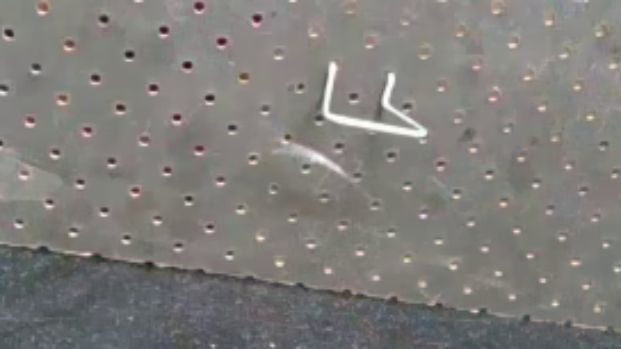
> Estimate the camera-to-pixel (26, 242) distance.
34.9cm.
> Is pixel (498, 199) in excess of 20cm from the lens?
Yes.
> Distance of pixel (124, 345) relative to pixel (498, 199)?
19.7cm.
